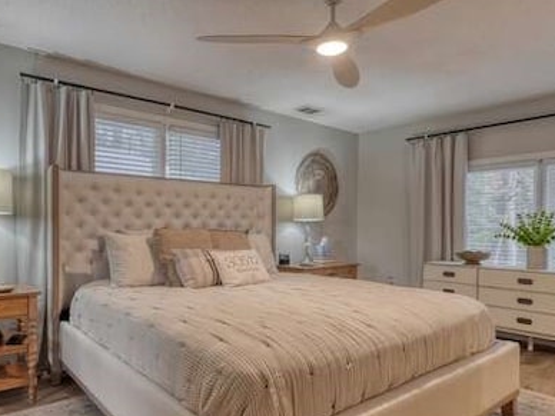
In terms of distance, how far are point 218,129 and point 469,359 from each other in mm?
3020

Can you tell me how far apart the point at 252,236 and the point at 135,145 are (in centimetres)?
138

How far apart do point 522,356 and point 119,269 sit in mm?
3721

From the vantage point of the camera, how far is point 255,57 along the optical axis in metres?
3.31

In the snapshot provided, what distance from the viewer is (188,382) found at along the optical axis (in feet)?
4.70

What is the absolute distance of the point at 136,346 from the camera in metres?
1.80

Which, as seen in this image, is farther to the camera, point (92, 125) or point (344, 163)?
point (344, 163)

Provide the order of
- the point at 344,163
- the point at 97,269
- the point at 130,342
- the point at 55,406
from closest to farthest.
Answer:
the point at 130,342 → the point at 55,406 → the point at 97,269 → the point at 344,163

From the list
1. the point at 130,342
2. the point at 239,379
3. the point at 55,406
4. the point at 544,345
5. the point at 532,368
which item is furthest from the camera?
the point at 544,345

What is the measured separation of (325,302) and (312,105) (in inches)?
114

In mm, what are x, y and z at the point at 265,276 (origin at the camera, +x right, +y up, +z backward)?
(-113, -544, -3148)

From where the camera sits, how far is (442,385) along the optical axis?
195cm

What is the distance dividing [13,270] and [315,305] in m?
2.28

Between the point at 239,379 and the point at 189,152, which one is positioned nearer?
the point at 239,379

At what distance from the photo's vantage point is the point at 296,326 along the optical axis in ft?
5.51

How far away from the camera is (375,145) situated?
19.2 feet

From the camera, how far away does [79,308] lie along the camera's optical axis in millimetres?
2513

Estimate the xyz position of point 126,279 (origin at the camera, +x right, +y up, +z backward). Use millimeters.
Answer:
(-1085, -513, -2714)

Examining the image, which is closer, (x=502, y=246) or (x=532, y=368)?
(x=532, y=368)

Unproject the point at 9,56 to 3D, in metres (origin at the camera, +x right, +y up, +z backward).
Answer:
(-2.02, 1.14, -2.82)

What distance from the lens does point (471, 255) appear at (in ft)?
14.9

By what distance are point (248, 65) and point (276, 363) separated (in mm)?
2709

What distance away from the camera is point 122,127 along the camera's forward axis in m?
3.50
